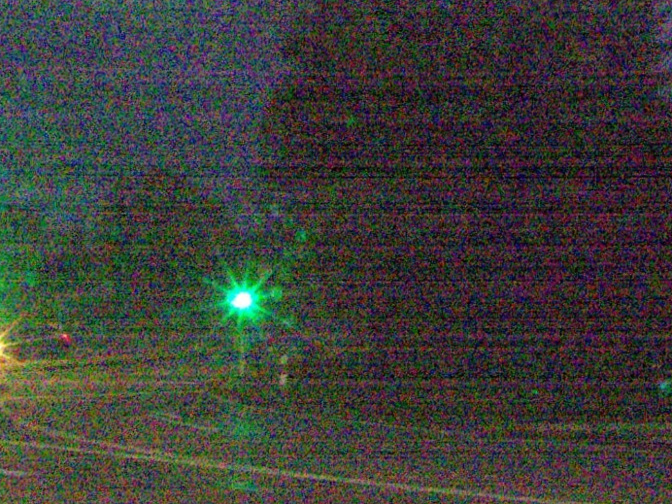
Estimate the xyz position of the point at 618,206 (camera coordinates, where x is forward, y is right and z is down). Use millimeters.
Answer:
(20317, 6129, -967)

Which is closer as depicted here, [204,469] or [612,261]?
[204,469]

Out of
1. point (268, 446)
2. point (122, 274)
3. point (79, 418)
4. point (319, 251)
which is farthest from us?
point (122, 274)

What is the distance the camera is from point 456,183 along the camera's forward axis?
19422mm

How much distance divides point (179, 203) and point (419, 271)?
48.1 metres

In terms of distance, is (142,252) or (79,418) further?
(142,252)

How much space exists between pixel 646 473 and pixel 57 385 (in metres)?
20.8

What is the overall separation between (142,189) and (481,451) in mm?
63364

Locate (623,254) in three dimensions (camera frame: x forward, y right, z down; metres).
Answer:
(19.20, 5.93, 0.05)

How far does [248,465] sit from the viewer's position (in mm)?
11532

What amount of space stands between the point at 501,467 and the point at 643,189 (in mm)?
9512

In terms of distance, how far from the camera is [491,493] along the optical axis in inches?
372

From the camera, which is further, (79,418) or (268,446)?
(79,418)

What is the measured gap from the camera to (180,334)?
194ft

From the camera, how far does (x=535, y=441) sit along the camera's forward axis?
1404cm

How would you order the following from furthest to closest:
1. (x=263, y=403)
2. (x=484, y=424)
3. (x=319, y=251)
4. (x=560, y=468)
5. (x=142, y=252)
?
1. (x=142, y=252)
2. (x=319, y=251)
3. (x=263, y=403)
4. (x=484, y=424)
5. (x=560, y=468)

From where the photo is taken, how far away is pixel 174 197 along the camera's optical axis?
239 ft

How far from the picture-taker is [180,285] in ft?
237

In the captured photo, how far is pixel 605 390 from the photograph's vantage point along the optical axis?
60.3 ft

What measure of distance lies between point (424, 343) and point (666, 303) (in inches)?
294

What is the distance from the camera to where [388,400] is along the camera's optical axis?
876 inches

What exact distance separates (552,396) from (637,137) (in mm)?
5840

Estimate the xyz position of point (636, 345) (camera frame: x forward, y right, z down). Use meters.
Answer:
(18.87, 6.13, 1.81)
